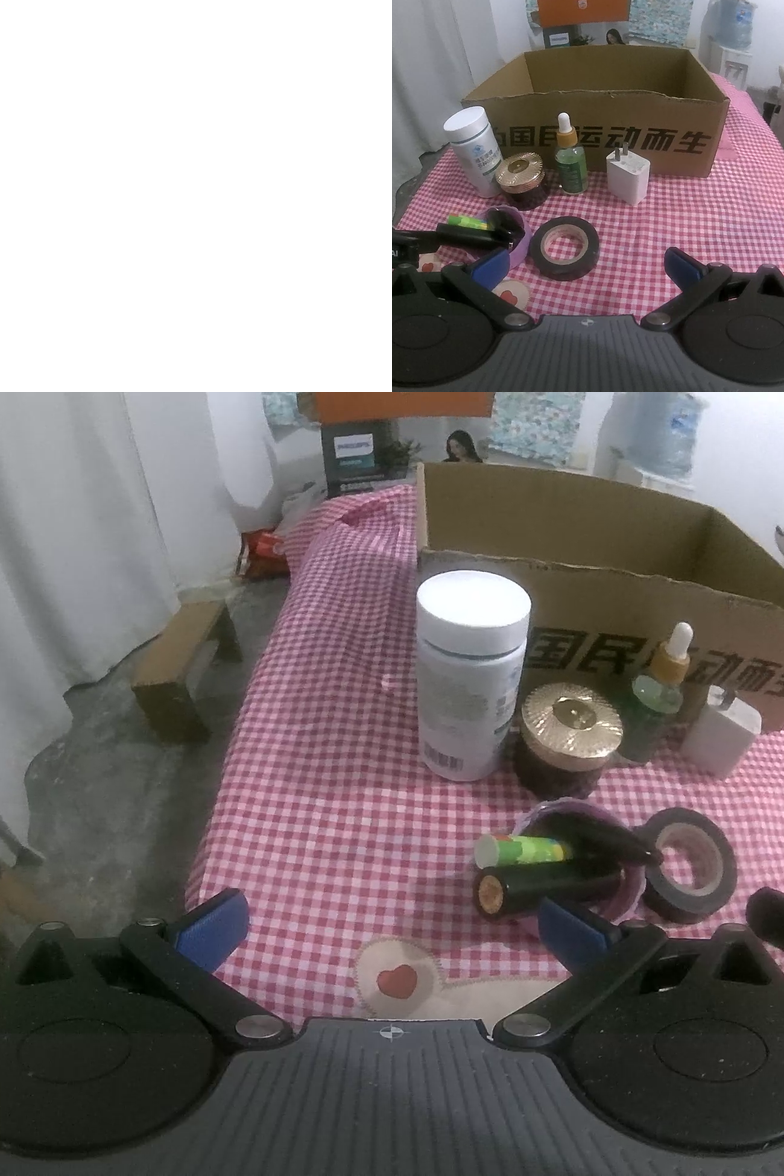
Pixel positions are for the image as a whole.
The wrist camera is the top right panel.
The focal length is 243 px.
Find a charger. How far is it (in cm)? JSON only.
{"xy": [629, 177], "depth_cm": 24.4}
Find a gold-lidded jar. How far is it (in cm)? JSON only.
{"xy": [522, 178], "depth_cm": 25.0}
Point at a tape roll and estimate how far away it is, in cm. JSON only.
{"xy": [565, 248], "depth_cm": 23.7}
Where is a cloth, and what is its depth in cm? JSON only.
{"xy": [719, 224], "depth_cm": 23.8}
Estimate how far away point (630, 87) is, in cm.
41.9
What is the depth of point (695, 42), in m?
1.47
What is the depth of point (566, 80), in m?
0.43
